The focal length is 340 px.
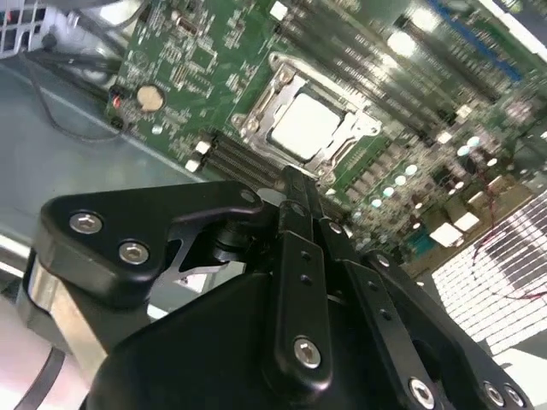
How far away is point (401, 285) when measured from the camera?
0.107 metres

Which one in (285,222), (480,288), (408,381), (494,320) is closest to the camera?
(408,381)

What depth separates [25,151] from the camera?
258 millimetres

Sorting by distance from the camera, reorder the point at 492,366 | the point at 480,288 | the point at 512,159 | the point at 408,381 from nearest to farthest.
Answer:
1. the point at 408,381
2. the point at 492,366
3. the point at 480,288
4. the point at 512,159

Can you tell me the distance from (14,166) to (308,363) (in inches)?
11.64

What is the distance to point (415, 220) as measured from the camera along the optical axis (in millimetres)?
309

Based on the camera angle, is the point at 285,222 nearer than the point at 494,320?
Yes

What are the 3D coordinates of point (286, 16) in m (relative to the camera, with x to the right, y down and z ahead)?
(0.010, -0.124, 0.224)

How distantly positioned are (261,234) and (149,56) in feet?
0.682

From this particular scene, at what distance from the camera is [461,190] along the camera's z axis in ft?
0.955

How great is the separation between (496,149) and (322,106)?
146 mm

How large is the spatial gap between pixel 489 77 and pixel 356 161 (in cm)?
11.1

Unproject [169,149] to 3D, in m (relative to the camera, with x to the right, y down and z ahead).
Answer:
(-0.091, -0.047, 0.298)

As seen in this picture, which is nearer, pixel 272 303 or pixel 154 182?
pixel 272 303

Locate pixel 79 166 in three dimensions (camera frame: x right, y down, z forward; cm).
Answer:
(-15.8, -3.0, 27.5)

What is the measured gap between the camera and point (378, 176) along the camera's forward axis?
0.957 feet

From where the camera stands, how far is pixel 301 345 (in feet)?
0.209

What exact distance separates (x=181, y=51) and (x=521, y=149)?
10.88 inches

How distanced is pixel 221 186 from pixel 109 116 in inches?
8.74

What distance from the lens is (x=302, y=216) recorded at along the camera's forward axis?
0.124 metres

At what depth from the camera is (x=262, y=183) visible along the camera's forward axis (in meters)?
0.306

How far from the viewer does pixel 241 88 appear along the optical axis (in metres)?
0.263

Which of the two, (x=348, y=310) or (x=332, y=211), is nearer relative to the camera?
(x=348, y=310)
